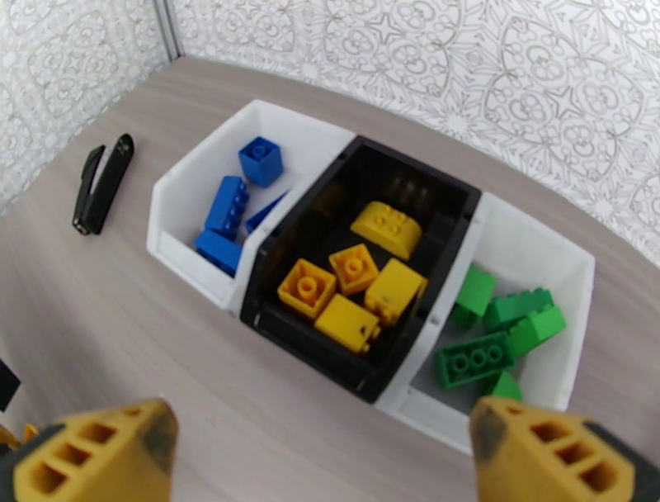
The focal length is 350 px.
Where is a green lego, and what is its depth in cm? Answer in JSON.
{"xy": [461, 363], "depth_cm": 24.5}
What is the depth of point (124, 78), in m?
0.549
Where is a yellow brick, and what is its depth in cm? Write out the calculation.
Location: (379, 224)
Opposite edges: (361, 213), (416, 244)
Size in pixels = sqrt((416 - 361)^2 + (244 - 213)^2) = 63 px
Real size ≈ 5.8 cm
Depth = focal length * real size / size in pixels = 350 * 5.8 / 63 = 32.2 cm
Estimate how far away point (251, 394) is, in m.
0.256
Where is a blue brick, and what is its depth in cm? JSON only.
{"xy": [260, 158], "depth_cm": 33.8}
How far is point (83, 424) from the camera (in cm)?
6.3
